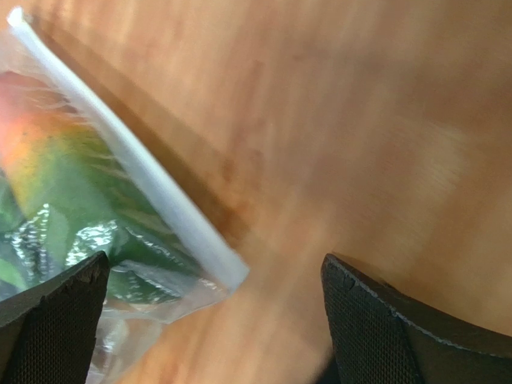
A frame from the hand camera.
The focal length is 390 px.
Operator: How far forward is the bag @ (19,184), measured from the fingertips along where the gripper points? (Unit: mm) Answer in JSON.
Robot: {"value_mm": 42}
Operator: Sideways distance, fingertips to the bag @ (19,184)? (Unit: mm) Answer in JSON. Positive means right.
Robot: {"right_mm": -89}
